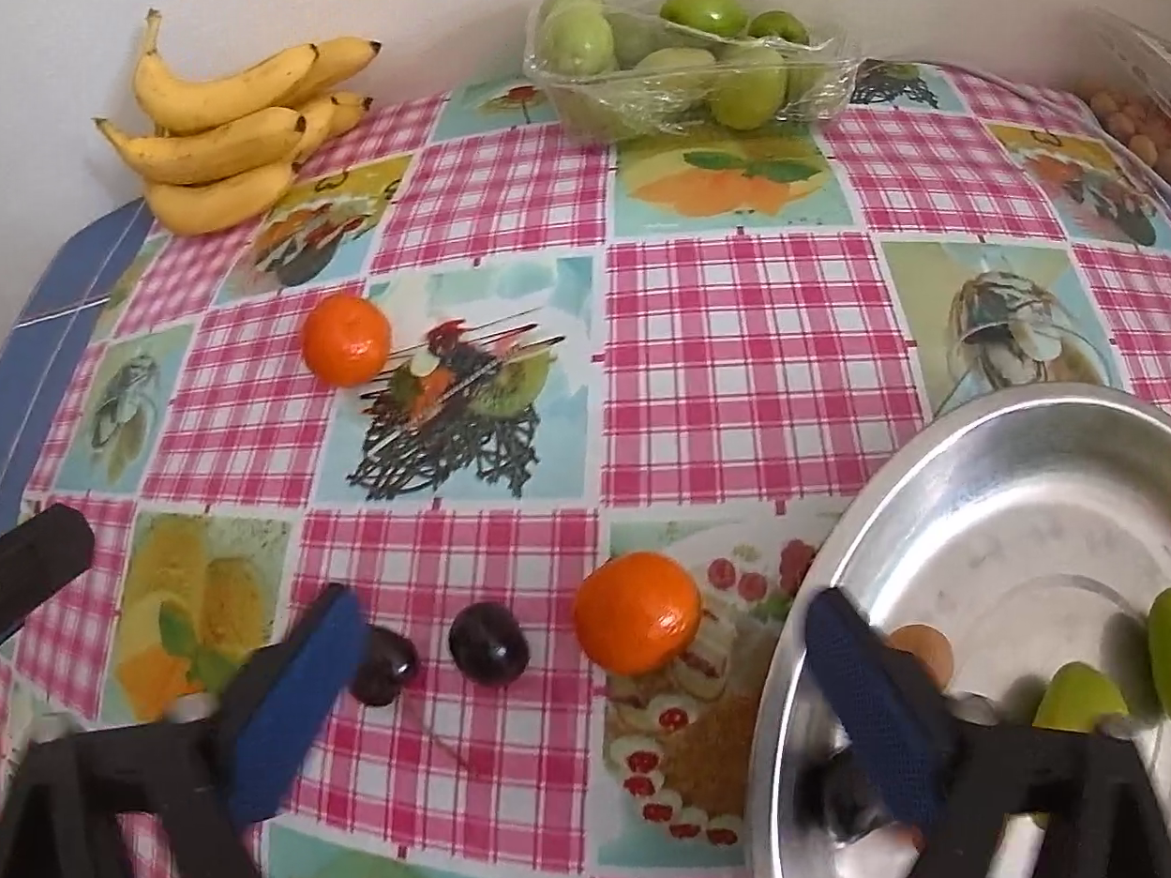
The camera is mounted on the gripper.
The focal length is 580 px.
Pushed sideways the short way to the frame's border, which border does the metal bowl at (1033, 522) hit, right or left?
Right
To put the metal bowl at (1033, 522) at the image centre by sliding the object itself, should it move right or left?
Left
